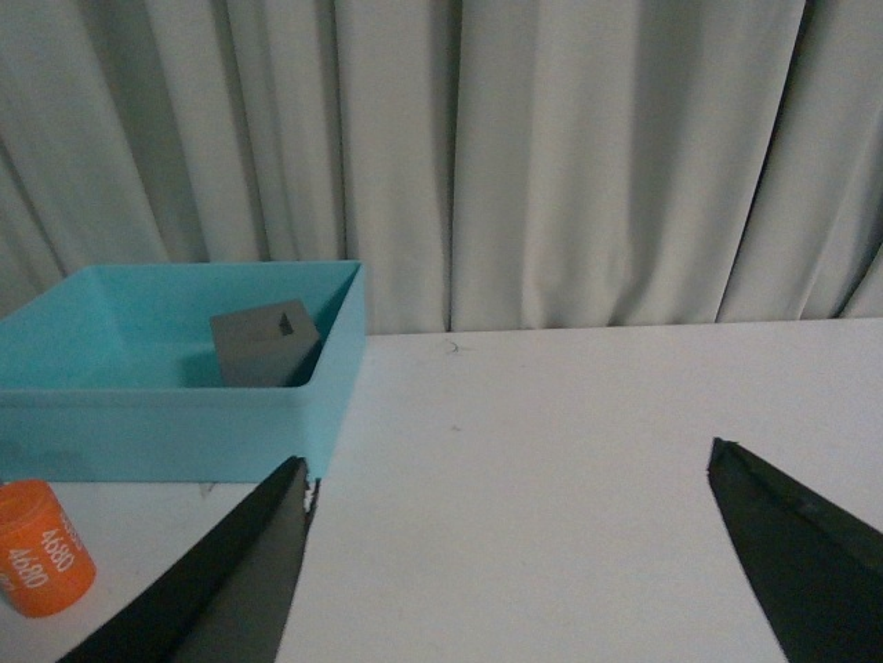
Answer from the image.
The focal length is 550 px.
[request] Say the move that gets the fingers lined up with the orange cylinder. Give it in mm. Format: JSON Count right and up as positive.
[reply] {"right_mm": -256, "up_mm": -226}
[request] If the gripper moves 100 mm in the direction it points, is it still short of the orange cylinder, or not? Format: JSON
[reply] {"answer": true}
